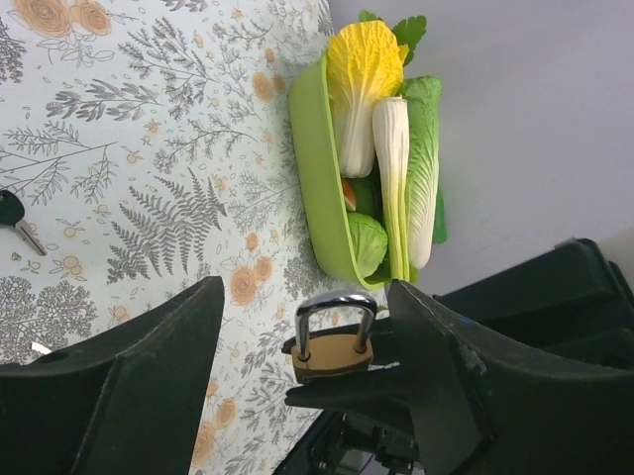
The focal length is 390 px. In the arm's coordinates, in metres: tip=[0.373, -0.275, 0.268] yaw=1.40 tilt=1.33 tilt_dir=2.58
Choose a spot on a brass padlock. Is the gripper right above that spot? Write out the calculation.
Brass padlock: pixel (329, 355)
Going straight down, the gripper lands at: (29, 307)
Error right in the picture ≈ 0.011 m
Error up in the picture ≈ -0.025 m
Picture right, in the arm's axes = (cos(yaw), sin(yaw)) = (cos(1.40), sin(1.40)) = (0.170, 0.985)
Picture up, in the arm's axes = (-sin(yaw), cos(yaw)) = (-0.985, 0.170)
Move = error right × picture right + error up × picture up = 0.011 × (0.170, 0.985) + (-0.025) × (-0.985, 0.170) = (0.026, 0.007) m
Goal = tip + move = (0.373, -0.275) + (0.026, 0.007) = (0.399, -0.268) m
Length of the move = √(0.026² + 0.007²) = 0.027 m
Lined up (within 0.02 m)? 0.027 ≥ 0.02, so no
